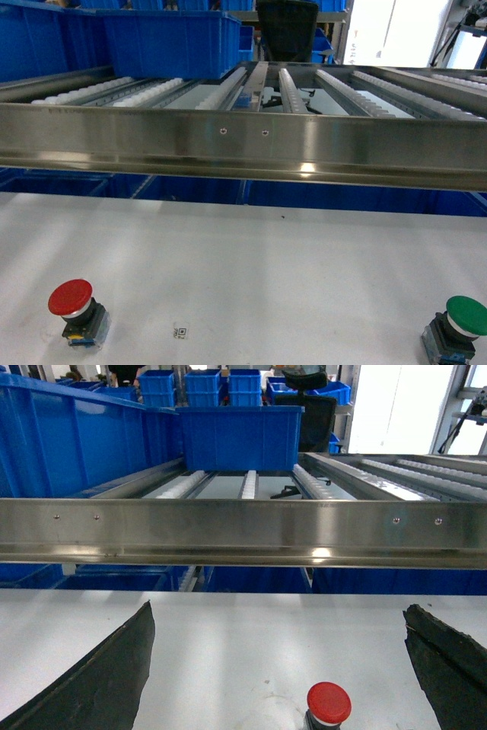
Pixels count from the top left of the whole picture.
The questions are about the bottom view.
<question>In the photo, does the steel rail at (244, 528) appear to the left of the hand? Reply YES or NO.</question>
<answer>YES</answer>
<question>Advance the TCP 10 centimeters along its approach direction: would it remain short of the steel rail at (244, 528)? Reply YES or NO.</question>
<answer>YES</answer>
